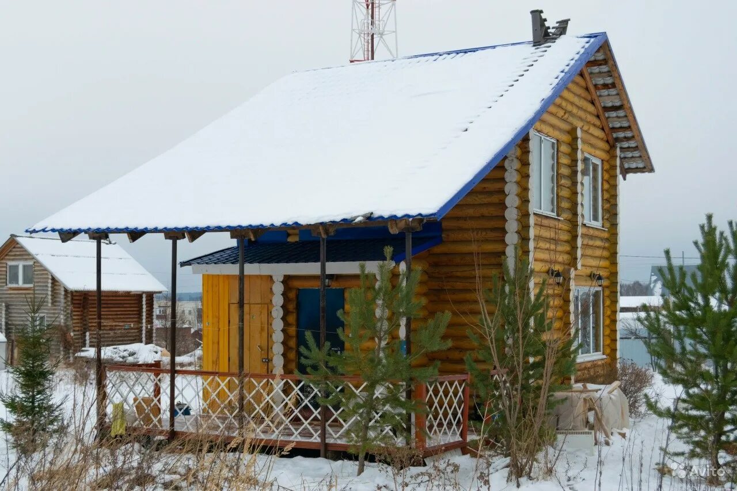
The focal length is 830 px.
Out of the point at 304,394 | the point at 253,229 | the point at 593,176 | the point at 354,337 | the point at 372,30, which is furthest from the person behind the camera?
the point at 372,30

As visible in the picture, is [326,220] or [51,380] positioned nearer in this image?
[326,220]

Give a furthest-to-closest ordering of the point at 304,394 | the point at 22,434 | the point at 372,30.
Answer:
the point at 372,30 > the point at 304,394 > the point at 22,434

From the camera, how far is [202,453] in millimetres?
6273

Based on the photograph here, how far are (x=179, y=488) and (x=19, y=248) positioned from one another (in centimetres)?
2891

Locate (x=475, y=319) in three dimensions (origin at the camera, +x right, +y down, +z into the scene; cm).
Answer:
(163, 113, 1270)

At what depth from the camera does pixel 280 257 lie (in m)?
13.7

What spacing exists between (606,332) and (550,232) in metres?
4.26

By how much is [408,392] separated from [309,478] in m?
1.61

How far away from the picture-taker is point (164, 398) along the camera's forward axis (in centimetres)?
1616

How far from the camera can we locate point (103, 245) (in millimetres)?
39094

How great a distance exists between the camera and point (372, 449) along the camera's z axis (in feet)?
31.9

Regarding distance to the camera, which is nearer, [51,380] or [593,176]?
[51,380]

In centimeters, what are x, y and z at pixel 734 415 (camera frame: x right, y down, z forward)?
(453, 211, 1031)

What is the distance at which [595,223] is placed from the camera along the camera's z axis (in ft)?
55.0

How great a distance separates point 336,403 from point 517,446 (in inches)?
90.4

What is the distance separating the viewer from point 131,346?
30484 millimetres

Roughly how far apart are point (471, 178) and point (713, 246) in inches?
125

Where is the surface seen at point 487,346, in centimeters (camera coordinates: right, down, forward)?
(159, 135, 1109)

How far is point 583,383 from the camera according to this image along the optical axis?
1268cm

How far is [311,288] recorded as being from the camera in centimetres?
1369

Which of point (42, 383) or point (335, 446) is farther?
point (42, 383)

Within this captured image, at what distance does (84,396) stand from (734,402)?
25.4ft
